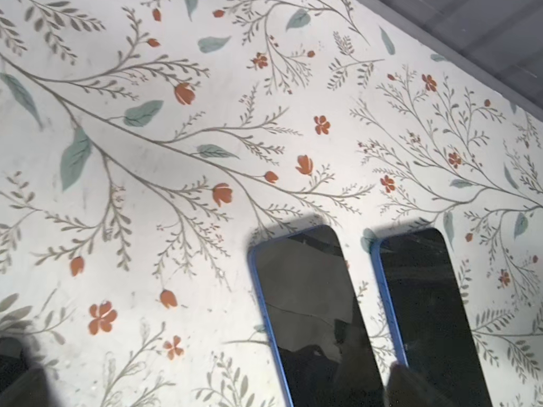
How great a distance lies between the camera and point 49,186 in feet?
0.630

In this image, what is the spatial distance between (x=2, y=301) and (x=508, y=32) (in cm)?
51.1

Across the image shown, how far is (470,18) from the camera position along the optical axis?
409 mm

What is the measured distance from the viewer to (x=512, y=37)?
42.1 centimetres

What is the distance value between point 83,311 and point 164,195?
80mm

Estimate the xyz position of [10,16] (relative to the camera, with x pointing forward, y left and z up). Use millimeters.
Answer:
(200, 168, 113)

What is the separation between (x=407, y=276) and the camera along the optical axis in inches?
11.53

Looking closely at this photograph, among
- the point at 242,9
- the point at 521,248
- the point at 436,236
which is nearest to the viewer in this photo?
the point at 242,9

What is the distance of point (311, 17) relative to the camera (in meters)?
0.321

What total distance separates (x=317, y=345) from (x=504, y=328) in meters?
0.191

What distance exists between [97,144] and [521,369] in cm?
37.6

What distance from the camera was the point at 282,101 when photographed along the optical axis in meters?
0.287

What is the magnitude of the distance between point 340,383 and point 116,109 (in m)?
0.225

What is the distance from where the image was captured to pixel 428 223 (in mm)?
329

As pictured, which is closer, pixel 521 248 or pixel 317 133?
pixel 317 133

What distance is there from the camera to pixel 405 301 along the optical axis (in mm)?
288

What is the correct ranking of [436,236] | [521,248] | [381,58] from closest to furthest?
1. [436,236]
2. [381,58]
3. [521,248]

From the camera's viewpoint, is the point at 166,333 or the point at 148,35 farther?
the point at 148,35

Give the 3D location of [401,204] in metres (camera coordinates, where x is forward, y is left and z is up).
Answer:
(0.320, -0.106, 0.001)

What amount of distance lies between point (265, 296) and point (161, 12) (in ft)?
0.679

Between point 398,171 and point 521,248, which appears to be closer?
point 398,171

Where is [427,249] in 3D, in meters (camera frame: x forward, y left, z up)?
(0.307, -0.119, -0.033)

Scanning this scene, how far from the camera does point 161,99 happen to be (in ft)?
0.780
